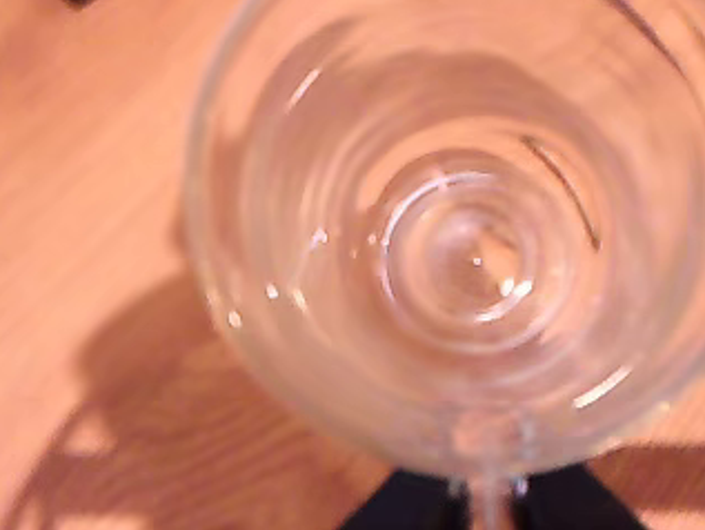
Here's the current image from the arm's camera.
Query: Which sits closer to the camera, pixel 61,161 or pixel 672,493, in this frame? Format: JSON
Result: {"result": "pixel 672,493"}
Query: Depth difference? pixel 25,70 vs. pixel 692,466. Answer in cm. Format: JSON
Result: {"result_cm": 7.1}
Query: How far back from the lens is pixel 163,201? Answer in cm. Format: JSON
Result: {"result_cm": 29.9}
